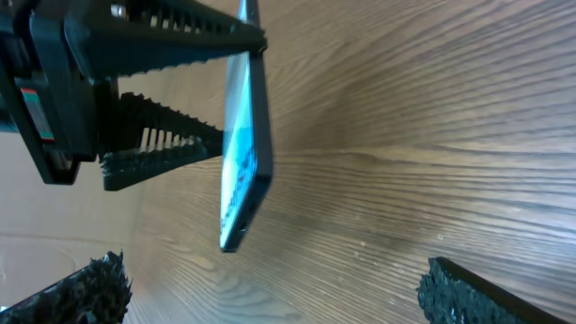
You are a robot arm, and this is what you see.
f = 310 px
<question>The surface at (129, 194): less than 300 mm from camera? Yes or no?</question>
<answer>no</answer>
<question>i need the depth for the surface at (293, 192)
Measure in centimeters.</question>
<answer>34.1</answer>
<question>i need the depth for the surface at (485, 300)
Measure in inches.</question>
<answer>2.8</answer>
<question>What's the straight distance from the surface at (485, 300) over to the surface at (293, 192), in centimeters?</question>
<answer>27.3</answer>
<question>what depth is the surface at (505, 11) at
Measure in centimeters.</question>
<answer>21.3</answer>
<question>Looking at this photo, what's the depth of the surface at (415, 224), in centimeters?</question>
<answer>22.8</answer>
